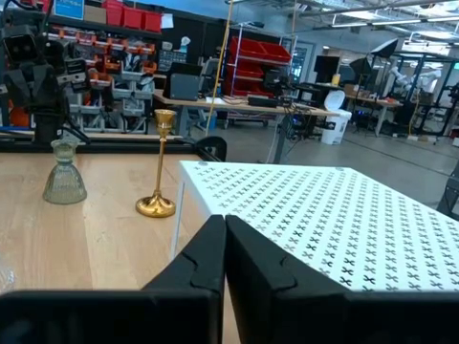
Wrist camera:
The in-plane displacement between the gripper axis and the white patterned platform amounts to 11.7 centimetres to the right and 6.5 centimetres down.
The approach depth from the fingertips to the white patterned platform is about 9.6 centimetres.
